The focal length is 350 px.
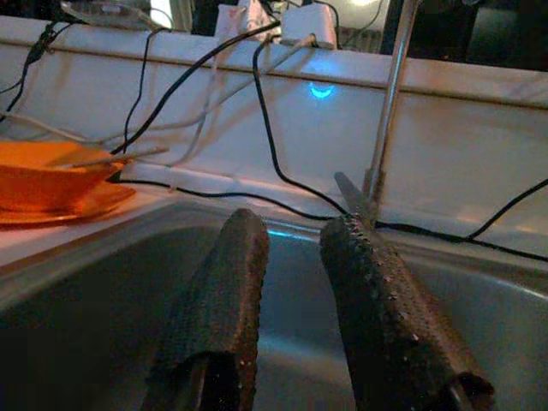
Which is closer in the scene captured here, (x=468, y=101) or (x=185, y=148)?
(x=468, y=101)

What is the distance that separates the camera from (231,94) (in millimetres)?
446

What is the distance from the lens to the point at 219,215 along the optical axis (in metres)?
0.447

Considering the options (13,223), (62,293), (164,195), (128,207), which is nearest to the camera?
(62,293)

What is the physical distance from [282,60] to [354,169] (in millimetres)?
173

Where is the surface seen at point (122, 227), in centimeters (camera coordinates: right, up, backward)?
(-16.0, -2.7, -36.5)

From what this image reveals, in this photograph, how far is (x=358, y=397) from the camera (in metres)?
0.071

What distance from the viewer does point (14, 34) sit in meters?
0.558

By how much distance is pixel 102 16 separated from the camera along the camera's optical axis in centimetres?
49.1

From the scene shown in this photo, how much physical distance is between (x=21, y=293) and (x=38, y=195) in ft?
0.481

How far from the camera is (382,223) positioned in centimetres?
47.0

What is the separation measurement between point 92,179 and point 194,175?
187 millimetres

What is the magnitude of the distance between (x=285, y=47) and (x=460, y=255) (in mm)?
344

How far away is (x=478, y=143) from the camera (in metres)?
0.436

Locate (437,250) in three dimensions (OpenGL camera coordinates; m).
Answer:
(0.197, -0.058, -0.411)

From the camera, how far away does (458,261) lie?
0.395 m

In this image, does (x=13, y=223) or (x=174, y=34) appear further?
(x=174, y=34)

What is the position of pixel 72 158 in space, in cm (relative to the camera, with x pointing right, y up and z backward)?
(-26.4, 5.6, -45.1)

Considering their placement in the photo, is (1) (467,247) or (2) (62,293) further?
(1) (467,247)

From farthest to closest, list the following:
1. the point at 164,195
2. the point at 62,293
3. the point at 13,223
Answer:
the point at 164,195 → the point at 13,223 → the point at 62,293

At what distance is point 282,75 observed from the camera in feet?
1.589

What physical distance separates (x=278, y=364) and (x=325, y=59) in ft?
1.300

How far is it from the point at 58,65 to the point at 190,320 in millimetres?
652
